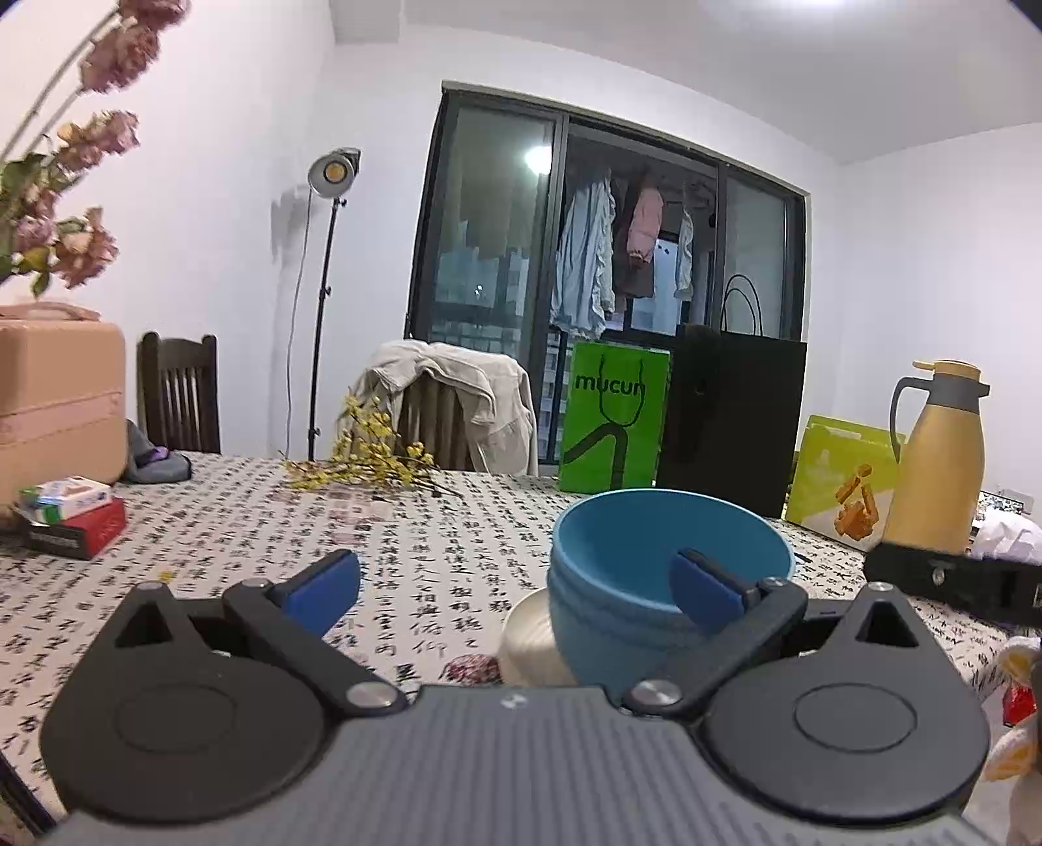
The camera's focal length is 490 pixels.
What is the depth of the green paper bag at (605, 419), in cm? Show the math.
Actual size ~ 18.4 cm
Edges: (564, 414), (661, 426)
Size in pixels = sqrt((661 - 564)**2 + (426 - 414)**2) = 98 px
Distance = focal length * actual size / size in pixels = 490 * 18.4 / 98 = 92.0 cm
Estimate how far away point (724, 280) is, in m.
2.644
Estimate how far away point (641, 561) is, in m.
0.353
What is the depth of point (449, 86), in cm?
205.0
